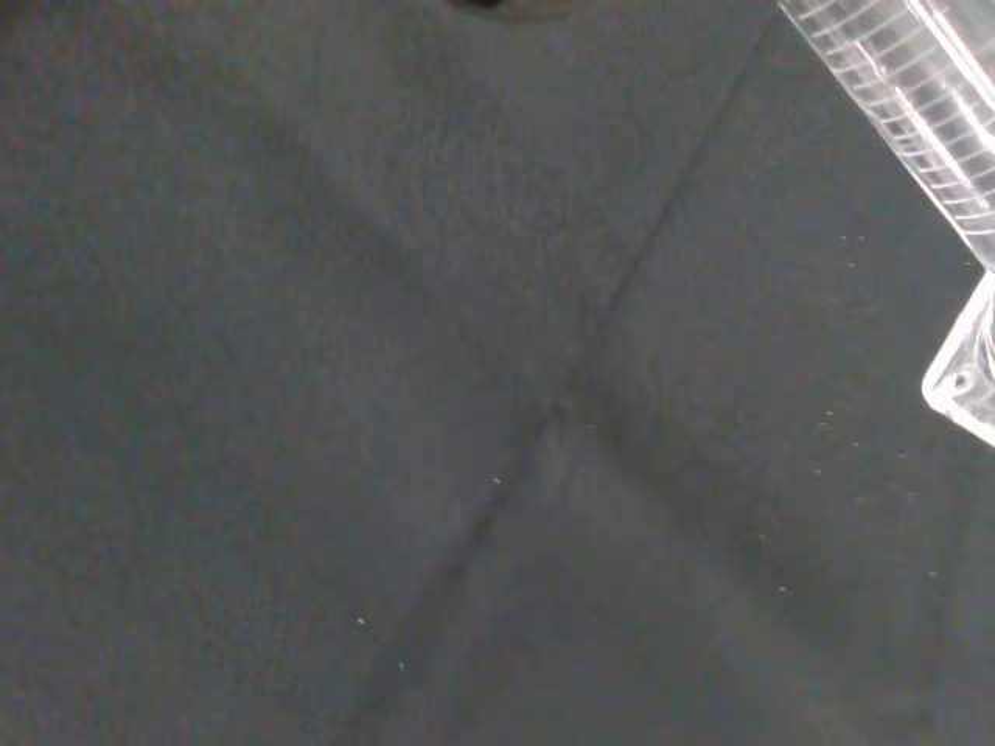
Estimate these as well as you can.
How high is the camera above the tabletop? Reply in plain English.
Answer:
It's 23.1 centimeters up.
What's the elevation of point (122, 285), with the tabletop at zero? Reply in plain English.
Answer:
It's 0.0 centimeters up.
